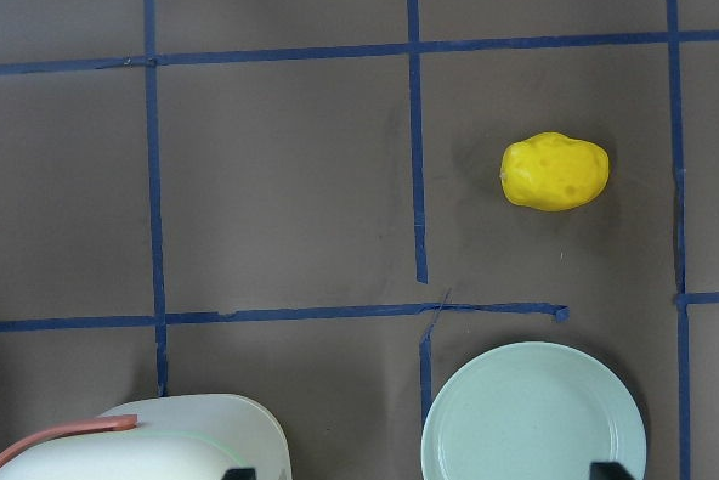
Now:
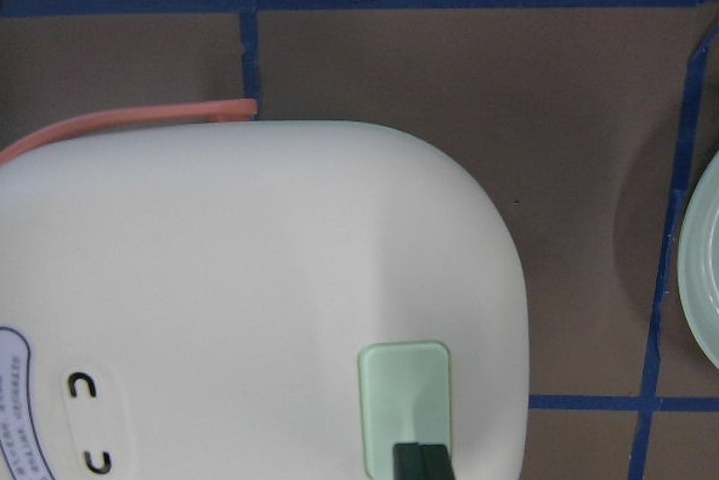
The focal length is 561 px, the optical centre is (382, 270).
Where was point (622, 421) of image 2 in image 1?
out of view
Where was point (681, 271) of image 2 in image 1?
[427, 473]
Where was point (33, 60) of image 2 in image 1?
[30, 355]
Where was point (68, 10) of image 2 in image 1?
[54, 326]
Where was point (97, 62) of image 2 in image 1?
[69, 355]
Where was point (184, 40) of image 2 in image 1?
[122, 342]
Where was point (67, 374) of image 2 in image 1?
out of view
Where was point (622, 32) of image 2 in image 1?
[378, 329]
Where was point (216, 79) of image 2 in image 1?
[141, 363]
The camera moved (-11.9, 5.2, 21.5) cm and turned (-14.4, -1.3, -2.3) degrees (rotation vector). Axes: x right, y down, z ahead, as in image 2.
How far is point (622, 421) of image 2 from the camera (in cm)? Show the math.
In image 1: out of view, so can't triangulate
Estimated depth ≈ 36.2 cm
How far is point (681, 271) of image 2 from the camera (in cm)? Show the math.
In image 1: (427, 473)
Lens distortion: small
Corrected for the turn = (427, 473) rotated by (14.4, 1.3, 2.3) degrees = (432, 326)
Parallax in x = 432 - 681 = -249 px
Pixels from centre = 432 - 382 = 50 px
Depth = (focal length * move right - pixels from centre * move ahead) / parallax = (561 * (-11.9) - 50 * 21.5) / (-249) = (-6675.9 - 1075) / (-249) = -7750.9 / (-249) = 31.1 cm
